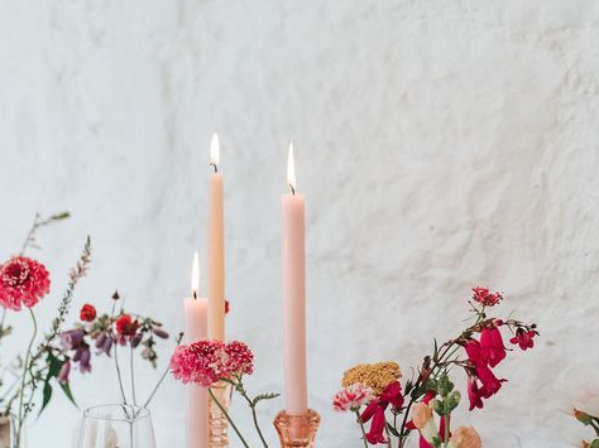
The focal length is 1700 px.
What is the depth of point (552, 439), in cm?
158.8
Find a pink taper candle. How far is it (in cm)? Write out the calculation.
Position in the image: (293, 292)
Endpoints: (291, 144), (296, 414)
Span in the image = √((296 - 291)² + (414 - 144)²) = 270 px
Actual span ≈ 22.9 cm
Depth = focal length · actual span / span in the image = 1700 · 22.9 / 270 = 144.2 cm
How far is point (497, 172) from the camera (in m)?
1.598
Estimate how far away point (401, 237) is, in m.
1.684
